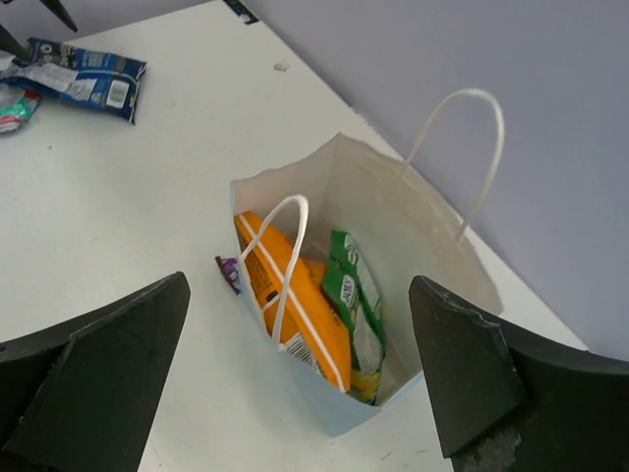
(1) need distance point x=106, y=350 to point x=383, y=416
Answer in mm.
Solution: 449 mm
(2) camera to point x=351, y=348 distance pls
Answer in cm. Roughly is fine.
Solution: 36 cm
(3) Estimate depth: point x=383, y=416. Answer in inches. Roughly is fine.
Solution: 19 in
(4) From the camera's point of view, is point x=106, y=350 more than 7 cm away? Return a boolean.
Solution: true
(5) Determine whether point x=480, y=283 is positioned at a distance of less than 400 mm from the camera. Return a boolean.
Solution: true
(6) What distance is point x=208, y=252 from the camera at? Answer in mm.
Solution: 559 mm
